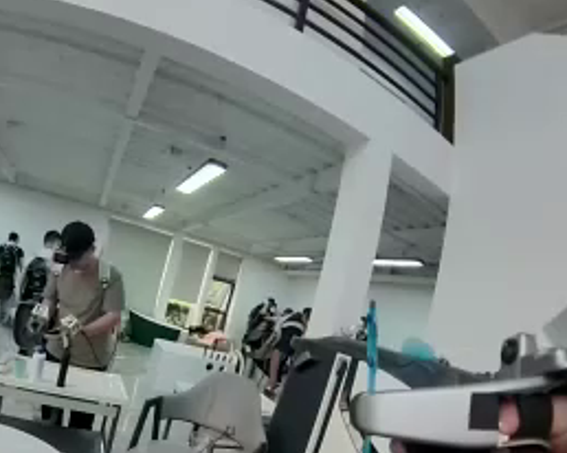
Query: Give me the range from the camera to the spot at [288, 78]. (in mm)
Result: 2003 mm.
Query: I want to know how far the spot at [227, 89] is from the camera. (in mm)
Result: 2463 mm.
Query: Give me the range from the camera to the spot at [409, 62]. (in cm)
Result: 301.6 cm.
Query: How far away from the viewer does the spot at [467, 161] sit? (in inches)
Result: 109.9 in.
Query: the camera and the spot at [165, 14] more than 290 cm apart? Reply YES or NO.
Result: NO.
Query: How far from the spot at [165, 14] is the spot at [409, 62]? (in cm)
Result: 222.5 cm.
